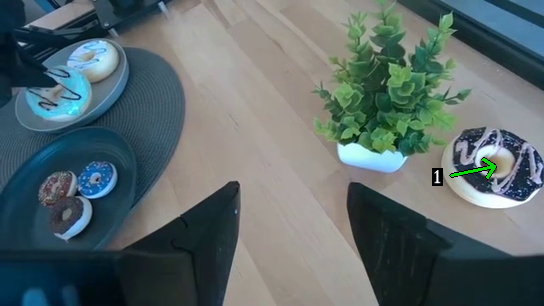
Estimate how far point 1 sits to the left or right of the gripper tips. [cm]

right: 20

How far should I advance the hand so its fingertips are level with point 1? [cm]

15

